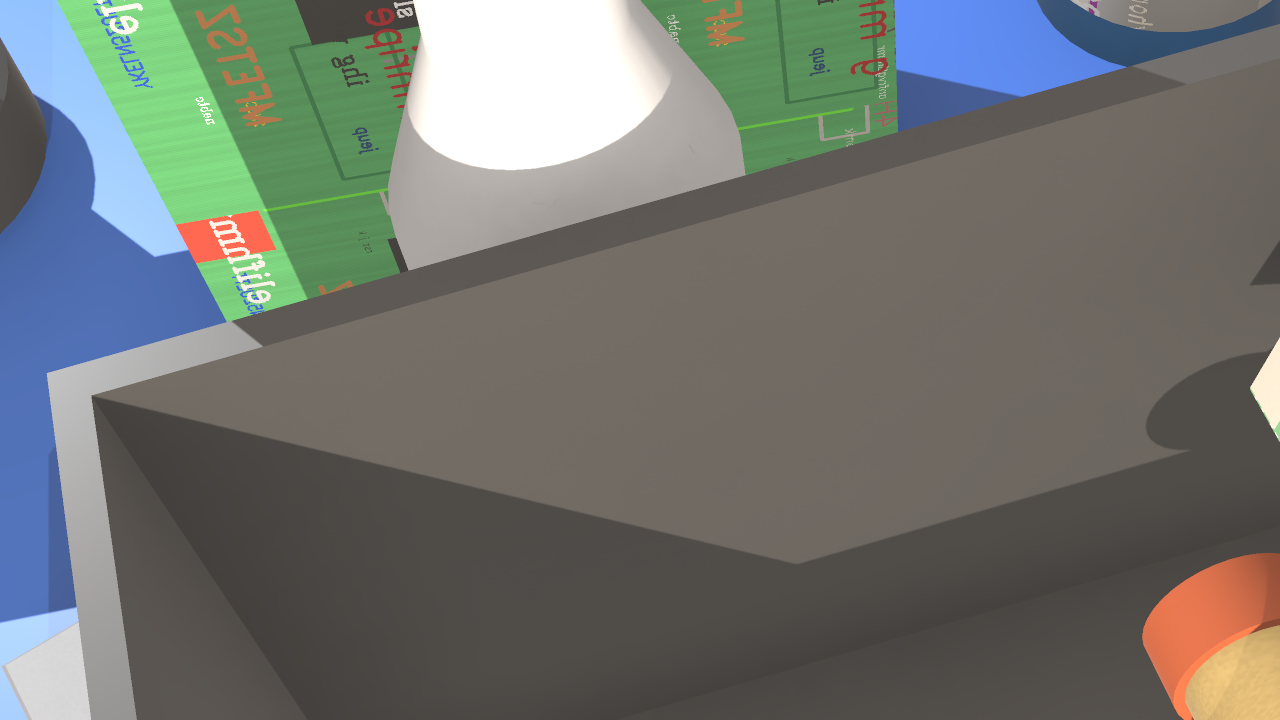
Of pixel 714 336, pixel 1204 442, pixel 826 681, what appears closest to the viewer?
pixel 714 336

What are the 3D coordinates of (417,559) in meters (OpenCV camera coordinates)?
(-0.039, 0.035, 0.373)

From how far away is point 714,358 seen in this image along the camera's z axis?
343 millimetres

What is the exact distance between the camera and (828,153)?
0.315m

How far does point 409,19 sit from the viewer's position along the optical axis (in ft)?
1.358

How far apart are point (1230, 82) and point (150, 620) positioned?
0.575 feet

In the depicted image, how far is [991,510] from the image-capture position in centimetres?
41.5

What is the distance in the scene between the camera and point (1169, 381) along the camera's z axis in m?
0.389

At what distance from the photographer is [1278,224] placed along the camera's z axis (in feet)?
1.160

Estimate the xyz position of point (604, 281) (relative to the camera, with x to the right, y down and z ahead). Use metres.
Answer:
(-0.005, -0.012, 0.318)

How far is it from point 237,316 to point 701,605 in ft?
0.461

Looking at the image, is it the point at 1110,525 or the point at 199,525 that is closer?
the point at 199,525

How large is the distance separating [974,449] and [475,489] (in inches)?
3.73

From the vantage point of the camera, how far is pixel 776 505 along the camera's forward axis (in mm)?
390

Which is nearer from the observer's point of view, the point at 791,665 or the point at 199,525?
the point at 199,525

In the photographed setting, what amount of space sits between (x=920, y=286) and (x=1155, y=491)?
0.361ft

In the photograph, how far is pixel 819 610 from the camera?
1.419ft

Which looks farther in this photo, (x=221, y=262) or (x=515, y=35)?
(x=221, y=262)

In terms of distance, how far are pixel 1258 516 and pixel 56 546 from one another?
10.52 inches

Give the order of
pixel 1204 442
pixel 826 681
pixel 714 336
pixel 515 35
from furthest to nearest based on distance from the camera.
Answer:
pixel 826 681, pixel 1204 442, pixel 714 336, pixel 515 35

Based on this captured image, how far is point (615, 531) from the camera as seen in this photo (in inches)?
15.07

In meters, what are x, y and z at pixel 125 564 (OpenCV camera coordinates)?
(-0.072, 0.029, 0.300)

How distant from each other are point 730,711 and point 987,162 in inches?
6.73
